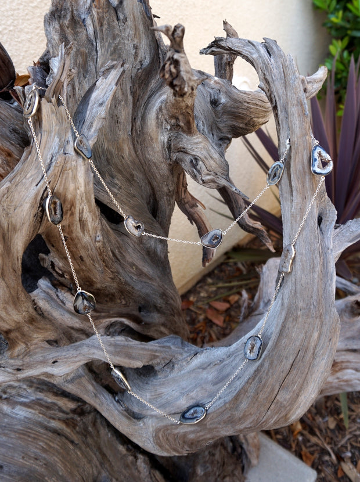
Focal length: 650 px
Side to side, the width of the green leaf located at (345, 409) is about 0.7 cm.
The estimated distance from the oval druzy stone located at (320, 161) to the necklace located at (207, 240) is 11.1 cm.
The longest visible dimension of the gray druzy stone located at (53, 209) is 2.1 cm.
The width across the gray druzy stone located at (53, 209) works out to 1.2 cm.
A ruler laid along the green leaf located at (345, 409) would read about 4.3 cm.
